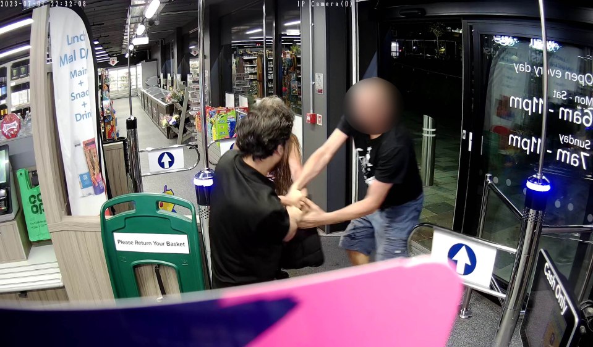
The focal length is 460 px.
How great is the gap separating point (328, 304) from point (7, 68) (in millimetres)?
5512

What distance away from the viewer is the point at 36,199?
2.74 meters

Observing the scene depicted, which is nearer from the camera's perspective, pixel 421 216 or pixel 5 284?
pixel 5 284

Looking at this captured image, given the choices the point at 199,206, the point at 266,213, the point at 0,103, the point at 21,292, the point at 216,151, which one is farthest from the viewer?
the point at 216,151

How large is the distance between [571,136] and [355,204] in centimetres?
138

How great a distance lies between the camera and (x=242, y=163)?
5.78ft

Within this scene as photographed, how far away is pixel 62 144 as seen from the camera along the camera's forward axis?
2.62 metres

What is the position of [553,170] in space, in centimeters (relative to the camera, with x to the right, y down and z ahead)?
(156, -2, 278)

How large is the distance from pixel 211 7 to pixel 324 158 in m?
7.72

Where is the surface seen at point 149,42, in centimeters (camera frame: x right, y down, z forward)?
(-671, -599, 2094)

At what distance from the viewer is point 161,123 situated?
11875 millimetres

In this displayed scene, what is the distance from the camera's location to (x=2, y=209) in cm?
266

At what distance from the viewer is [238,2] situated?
8227mm

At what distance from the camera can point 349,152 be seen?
4.55m

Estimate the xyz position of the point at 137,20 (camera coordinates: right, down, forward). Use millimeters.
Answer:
(-3634, -3514, 10453)

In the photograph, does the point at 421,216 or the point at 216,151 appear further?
the point at 216,151

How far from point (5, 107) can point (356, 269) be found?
6.14 metres

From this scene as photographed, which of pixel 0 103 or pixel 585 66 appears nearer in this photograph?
pixel 585 66

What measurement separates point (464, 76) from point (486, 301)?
1.64 meters

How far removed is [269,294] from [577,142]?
2.75 meters

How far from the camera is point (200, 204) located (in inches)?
83.0

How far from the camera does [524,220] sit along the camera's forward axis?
156 cm

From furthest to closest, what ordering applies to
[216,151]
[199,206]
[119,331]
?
[216,151], [199,206], [119,331]
